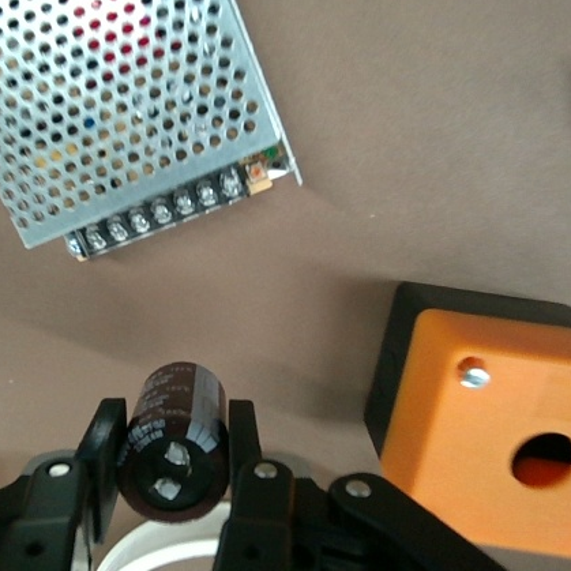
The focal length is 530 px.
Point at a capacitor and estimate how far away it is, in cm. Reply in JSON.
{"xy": [172, 469], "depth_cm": 13.5}
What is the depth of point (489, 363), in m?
0.157
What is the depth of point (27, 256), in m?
0.225
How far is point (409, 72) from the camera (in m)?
0.196
